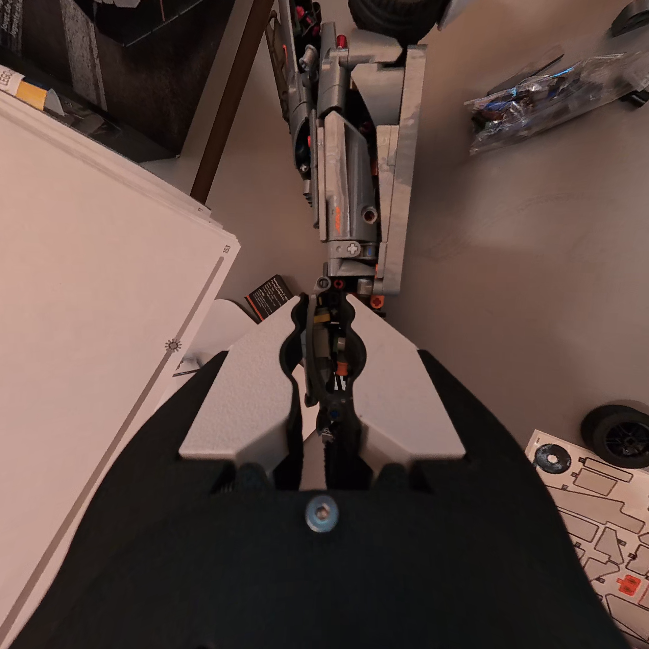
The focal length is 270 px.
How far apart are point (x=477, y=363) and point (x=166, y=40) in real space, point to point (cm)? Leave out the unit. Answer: 36.2
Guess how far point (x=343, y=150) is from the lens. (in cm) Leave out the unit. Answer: 12.0
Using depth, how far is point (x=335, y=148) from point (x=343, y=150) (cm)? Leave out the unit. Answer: 0.4
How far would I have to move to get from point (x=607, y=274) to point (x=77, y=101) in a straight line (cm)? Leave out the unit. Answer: 40.3
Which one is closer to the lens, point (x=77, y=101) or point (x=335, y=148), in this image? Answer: point (x=335, y=148)
